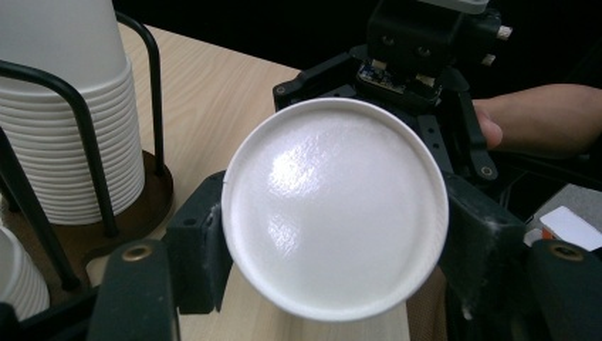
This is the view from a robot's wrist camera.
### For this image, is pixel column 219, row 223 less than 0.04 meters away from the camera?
no

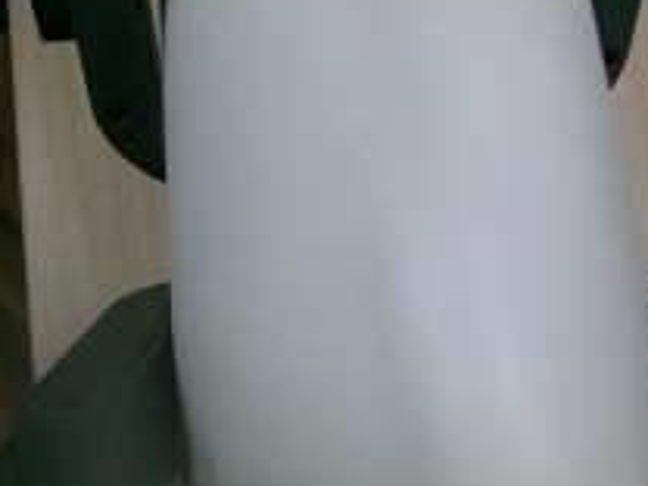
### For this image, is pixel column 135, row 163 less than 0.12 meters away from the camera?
yes

